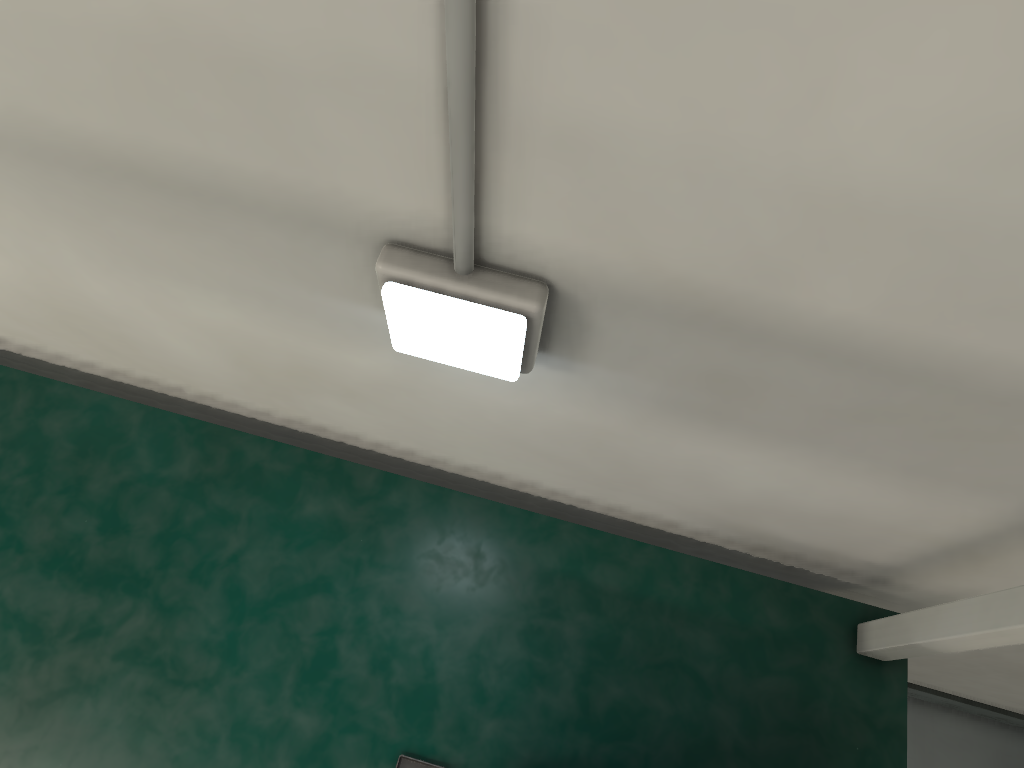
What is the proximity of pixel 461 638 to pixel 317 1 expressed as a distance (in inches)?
29.92

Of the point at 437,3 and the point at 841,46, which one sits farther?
the point at 437,3

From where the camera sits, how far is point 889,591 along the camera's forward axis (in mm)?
1006

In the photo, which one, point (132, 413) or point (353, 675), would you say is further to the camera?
point (132, 413)

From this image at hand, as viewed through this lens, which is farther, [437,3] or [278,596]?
[278,596]

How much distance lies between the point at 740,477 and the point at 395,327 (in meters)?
0.441

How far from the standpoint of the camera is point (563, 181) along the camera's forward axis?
44.6cm

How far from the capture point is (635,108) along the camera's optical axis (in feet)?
1.252

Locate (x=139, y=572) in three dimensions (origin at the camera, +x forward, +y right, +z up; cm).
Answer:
(91.7, -49.8, -25.2)

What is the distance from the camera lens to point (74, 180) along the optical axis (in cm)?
60.0

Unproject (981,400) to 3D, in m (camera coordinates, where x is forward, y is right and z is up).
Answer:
(0.536, 0.367, -0.013)

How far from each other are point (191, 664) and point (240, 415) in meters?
0.372

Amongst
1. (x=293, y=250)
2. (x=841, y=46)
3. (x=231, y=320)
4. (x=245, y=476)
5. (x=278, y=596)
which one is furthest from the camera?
(x=245, y=476)

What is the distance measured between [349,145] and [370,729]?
0.708 meters

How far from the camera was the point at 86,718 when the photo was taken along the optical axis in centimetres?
84.0

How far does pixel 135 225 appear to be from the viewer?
642 mm

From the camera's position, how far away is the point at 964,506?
2.306 ft

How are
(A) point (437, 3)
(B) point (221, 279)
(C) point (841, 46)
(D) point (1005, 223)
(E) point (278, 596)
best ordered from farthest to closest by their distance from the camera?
(E) point (278, 596) → (B) point (221, 279) → (D) point (1005, 223) → (A) point (437, 3) → (C) point (841, 46)

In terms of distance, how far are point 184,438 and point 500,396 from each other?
0.527 meters

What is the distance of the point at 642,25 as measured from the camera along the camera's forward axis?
0.338 meters

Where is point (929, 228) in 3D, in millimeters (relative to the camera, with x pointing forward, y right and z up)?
(402, 245, 91)

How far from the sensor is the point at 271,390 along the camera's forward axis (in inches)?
37.09

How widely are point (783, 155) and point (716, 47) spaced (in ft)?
0.257
